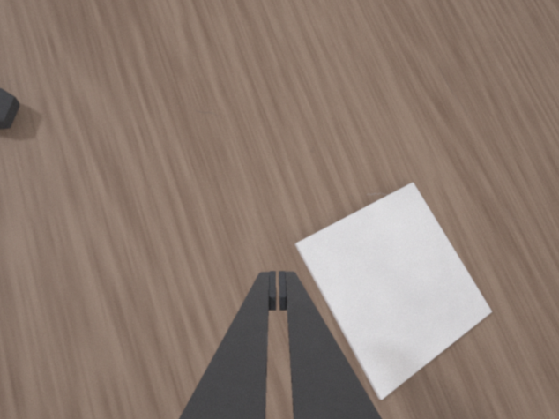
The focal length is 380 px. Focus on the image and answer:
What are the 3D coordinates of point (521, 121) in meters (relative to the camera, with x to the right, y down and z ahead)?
(0.174, -0.063, 0.275)

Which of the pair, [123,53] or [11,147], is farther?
[123,53]

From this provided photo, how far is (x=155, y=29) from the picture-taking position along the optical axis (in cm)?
21.3

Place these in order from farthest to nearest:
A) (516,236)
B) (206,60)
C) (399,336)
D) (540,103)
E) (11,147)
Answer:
(540,103)
(516,236)
(206,60)
(399,336)
(11,147)

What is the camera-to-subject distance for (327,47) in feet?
0.80

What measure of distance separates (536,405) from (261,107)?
0.733 feet

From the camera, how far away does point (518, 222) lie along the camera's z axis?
0.803 ft

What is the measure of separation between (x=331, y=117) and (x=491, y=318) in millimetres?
148

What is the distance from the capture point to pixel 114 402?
15.5 cm

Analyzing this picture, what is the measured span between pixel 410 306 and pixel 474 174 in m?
0.10

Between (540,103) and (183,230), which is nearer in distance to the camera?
(183,230)

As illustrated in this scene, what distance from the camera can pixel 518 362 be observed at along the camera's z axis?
214mm

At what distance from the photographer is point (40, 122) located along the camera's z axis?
18.0 centimetres

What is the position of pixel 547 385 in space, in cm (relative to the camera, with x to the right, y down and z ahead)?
(15.0, 9.9, 21.4)

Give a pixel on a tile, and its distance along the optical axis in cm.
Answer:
[393,286], 20.3 cm

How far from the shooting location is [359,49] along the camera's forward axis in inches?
9.90

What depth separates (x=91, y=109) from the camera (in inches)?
7.44

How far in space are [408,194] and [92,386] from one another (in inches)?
7.29
